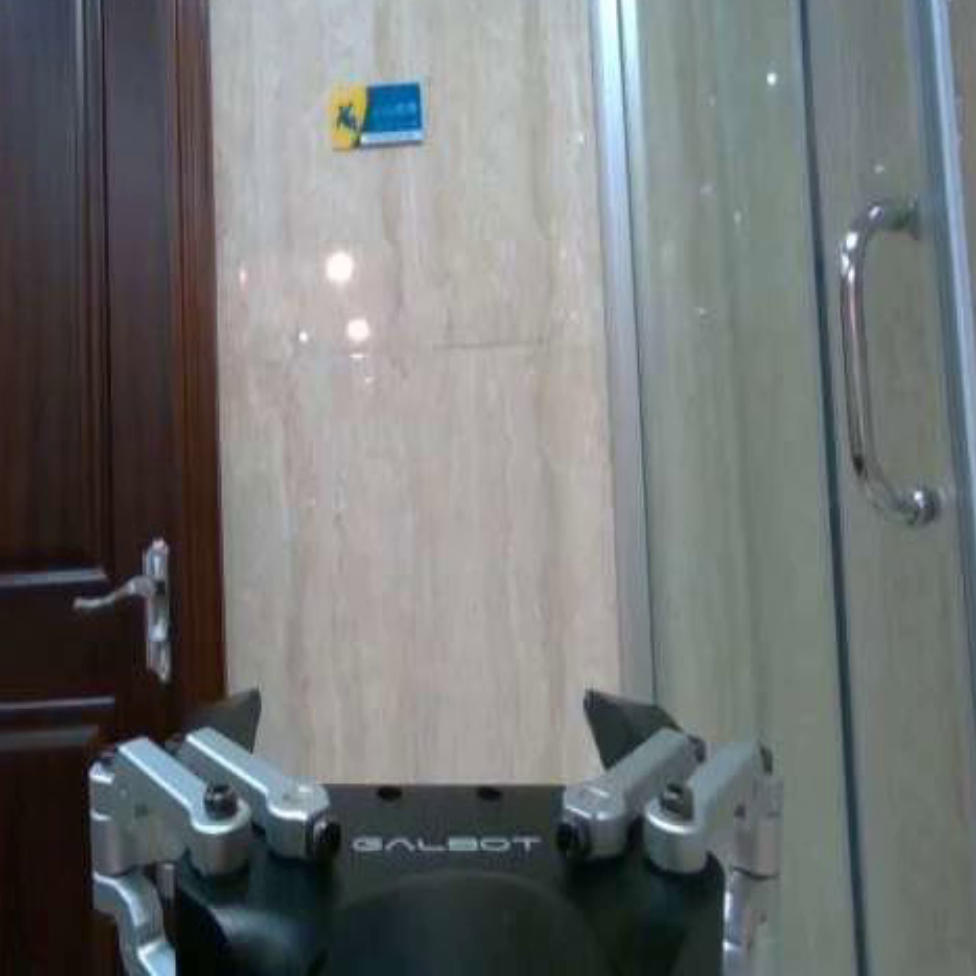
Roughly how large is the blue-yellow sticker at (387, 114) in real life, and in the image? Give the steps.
Actual size: about 12.1 cm
Edges: (331, 118), (423, 113)
Size in pixels = sqrt((423 - 331)^2 + (118 - 113)^2) = 92 px
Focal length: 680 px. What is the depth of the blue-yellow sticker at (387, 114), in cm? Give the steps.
Depth = focal length * actual size / size in pixels = 680 * 12.1 / 92 = 89.4 cm
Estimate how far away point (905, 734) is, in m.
0.45
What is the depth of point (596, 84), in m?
0.89
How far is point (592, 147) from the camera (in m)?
0.89
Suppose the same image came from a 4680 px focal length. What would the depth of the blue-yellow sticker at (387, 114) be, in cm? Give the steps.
Depth = focal length * actual size / size in pixels = 4680 * 12.1 / 92 = 615.5 cm
